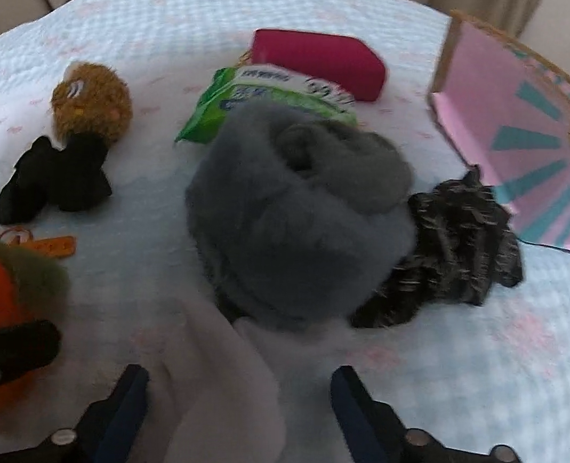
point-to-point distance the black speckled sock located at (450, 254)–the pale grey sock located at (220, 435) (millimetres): 114
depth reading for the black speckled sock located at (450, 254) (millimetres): 125
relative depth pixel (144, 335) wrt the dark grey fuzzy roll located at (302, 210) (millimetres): 26
